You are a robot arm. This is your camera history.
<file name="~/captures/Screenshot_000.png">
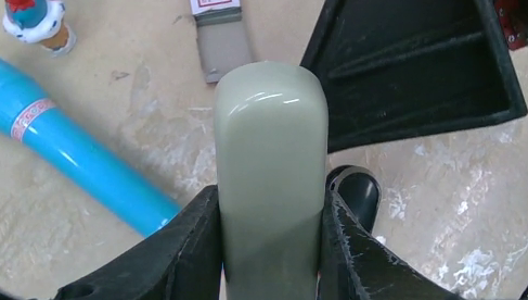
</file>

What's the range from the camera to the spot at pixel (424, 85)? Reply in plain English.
Its depth is about 13 cm.
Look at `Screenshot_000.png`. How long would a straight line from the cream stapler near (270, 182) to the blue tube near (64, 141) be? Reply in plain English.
Around 26 cm.
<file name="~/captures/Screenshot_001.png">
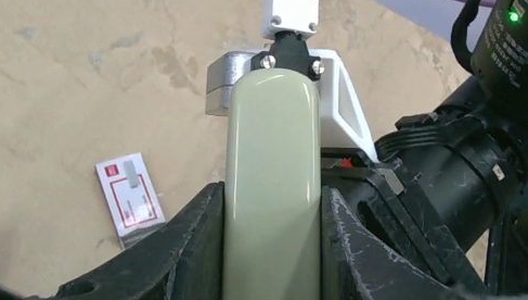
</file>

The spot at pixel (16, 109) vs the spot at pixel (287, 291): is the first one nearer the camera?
No
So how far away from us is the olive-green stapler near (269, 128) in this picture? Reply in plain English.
About 13 cm.
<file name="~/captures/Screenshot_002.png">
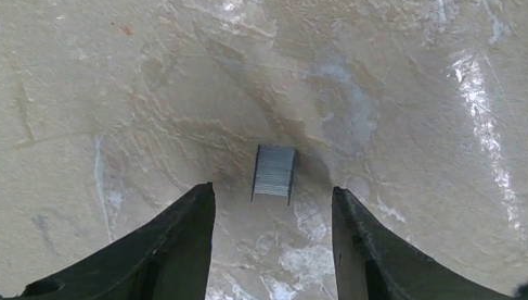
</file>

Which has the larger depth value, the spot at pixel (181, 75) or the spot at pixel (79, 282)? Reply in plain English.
I'd go with the spot at pixel (181, 75).
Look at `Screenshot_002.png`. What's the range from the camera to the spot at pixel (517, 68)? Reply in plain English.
That's 14 cm.
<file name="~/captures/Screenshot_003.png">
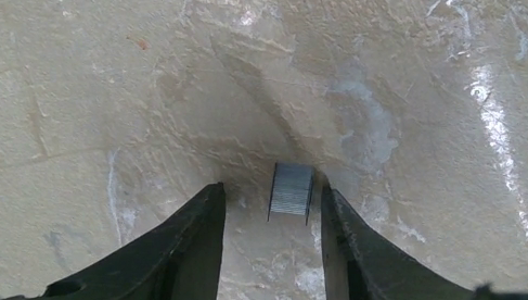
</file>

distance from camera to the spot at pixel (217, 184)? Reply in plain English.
Estimated at 15 cm.
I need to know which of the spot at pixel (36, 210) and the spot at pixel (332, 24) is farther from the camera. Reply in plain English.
The spot at pixel (36, 210) lies farther out.
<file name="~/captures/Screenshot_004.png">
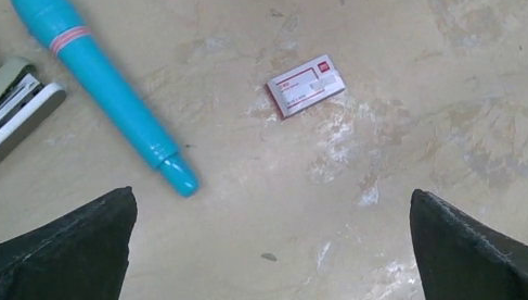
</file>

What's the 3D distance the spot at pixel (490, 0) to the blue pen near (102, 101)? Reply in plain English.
Best guess: 42 cm.
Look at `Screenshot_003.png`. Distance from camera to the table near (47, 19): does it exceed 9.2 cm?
Yes
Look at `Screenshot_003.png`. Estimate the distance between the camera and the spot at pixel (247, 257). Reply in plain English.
Approximately 16 cm.
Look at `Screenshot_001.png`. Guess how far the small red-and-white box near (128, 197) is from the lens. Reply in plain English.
Depth: 40 cm.
